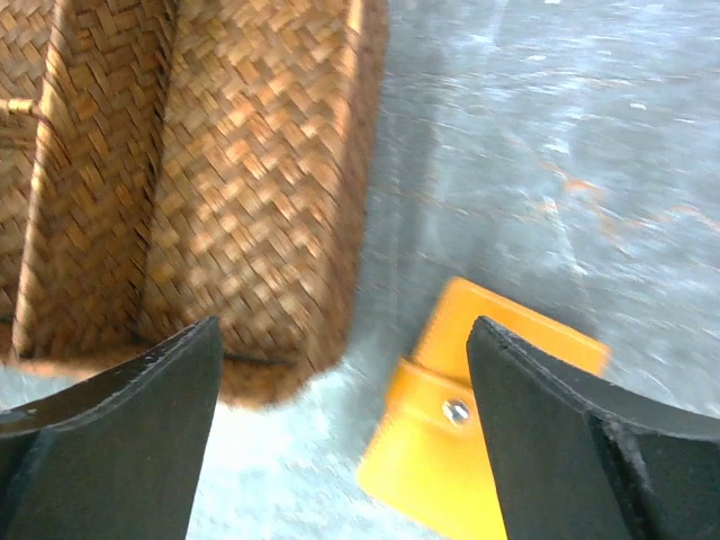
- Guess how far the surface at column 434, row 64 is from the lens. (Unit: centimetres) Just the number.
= 23.2
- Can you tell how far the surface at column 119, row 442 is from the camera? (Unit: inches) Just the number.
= 3.2
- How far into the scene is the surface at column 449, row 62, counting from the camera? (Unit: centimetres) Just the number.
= 23.1
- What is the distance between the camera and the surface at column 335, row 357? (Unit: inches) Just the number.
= 8.4
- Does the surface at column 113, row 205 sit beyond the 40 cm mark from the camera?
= No.
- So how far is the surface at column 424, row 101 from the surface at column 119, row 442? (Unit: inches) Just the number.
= 7.9
